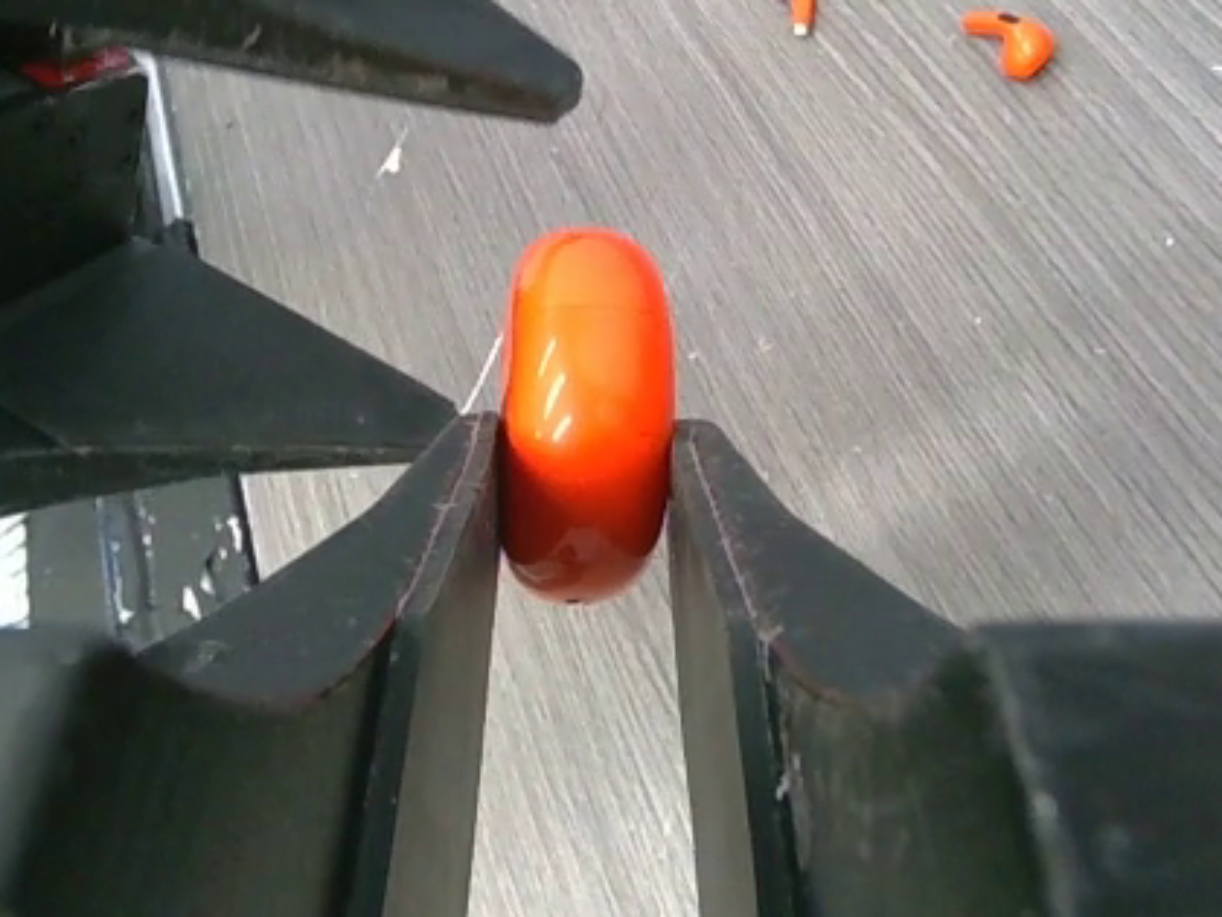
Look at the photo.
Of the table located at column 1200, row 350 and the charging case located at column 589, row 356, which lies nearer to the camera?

the charging case

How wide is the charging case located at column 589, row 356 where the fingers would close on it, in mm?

20 mm

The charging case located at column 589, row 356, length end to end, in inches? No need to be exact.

2 in

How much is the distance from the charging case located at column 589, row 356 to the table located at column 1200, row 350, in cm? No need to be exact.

22 cm

